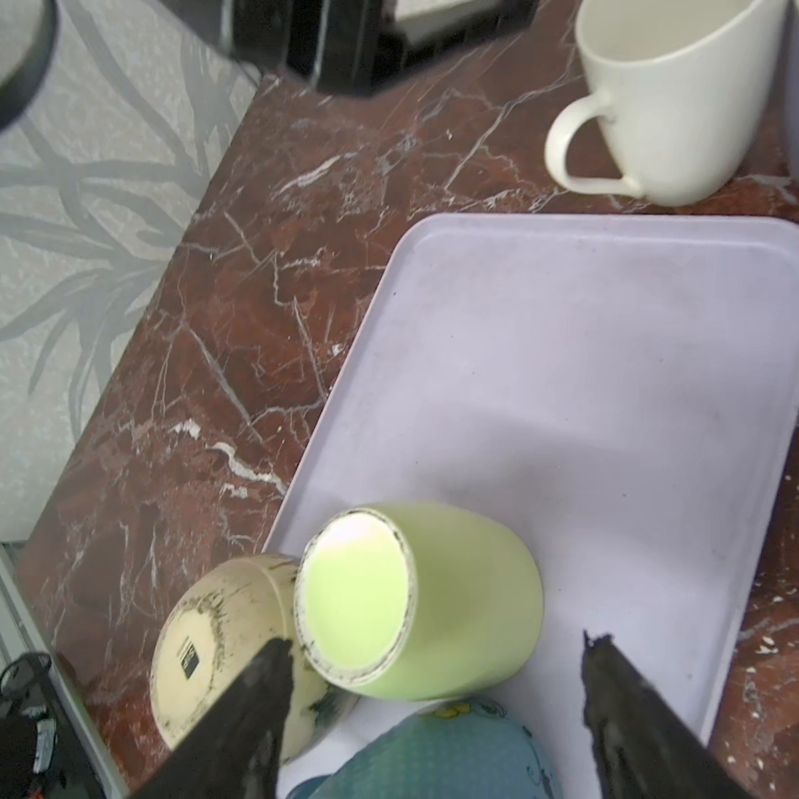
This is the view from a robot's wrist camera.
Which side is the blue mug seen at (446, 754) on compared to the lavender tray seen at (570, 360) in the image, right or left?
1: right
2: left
2
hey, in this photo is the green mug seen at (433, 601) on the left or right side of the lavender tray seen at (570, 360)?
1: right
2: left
2
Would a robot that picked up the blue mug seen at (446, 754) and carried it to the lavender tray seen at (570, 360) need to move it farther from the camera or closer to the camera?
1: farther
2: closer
1
